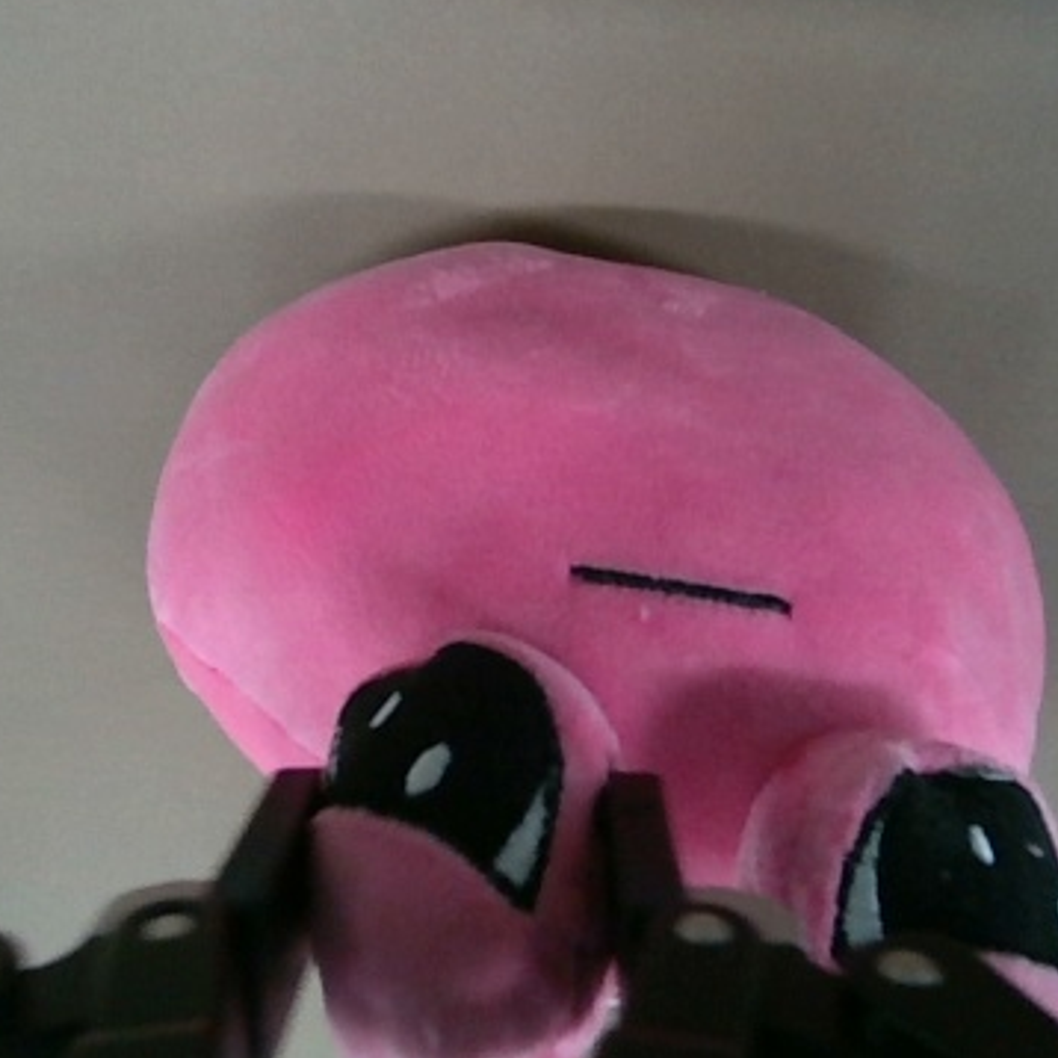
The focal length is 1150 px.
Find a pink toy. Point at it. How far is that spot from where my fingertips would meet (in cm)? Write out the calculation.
Where the fingertips would meet: pixel (460, 877), depth: about 16.4 cm
Pink toy: pixel (527, 521), depth: about 18.0 cm
Forward = object depth - fingertip depth = 18.0 - 16.4 = 1.6 cm
Right of the fingertips: about 1.0 cm
Down from the fingertips: about -5.0 cm
Total distance = sqrt(forward^2 + right^2 + down^2) = sqrt(1.6^2 + 1.0^2 + (-5.0)^2) = 5.3 cm
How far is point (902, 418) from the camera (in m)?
0.206
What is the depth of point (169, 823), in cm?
38.4
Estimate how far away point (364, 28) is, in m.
0.260
